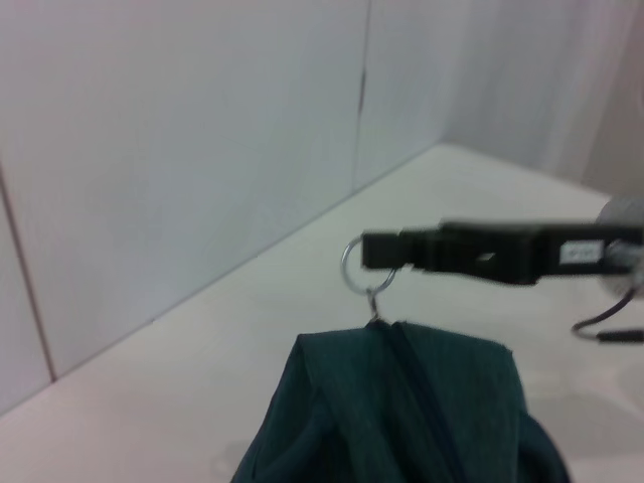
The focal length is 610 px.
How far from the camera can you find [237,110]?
20.15 inches

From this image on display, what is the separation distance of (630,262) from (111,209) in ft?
1.131

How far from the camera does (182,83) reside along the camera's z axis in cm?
45.3

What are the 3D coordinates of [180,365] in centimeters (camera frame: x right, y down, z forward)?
(-10.9, 9.8, 49.7)

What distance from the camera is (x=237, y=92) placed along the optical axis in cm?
50.3

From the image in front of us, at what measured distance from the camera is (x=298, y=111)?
0.577 metres

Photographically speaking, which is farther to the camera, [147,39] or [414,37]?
[414,37]

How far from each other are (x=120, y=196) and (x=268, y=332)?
172 mm

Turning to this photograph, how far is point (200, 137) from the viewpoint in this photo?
491 mm

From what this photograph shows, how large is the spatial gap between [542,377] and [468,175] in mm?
344

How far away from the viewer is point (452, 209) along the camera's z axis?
0.717 meters

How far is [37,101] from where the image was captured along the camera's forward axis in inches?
14.64

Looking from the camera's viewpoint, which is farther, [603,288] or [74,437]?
[603,288]

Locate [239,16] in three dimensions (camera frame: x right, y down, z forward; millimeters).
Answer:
(-58, -174, 471)

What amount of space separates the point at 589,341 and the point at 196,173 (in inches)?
14.57

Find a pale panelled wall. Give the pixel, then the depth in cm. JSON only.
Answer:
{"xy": [201, 151], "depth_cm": 49.7}

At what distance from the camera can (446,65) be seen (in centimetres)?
77.7

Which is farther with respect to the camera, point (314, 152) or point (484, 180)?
point (484, 180)
